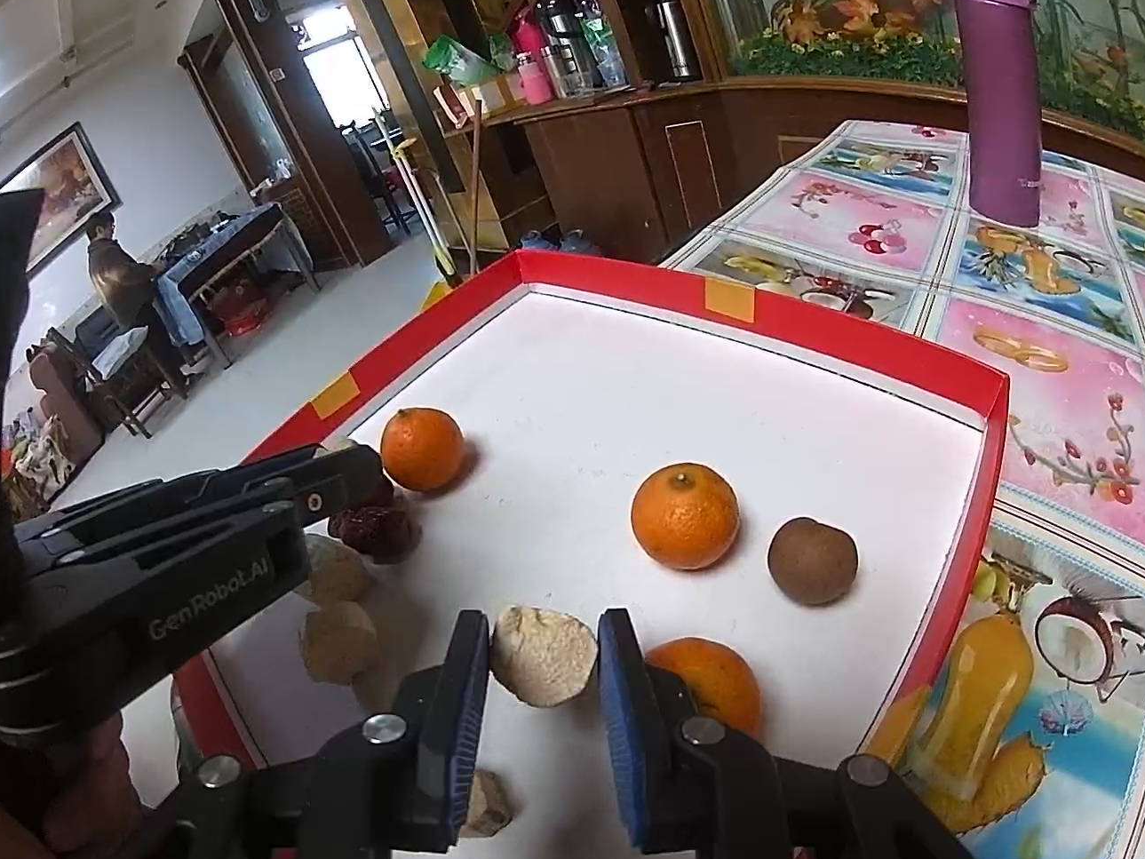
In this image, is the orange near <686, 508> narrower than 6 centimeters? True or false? True
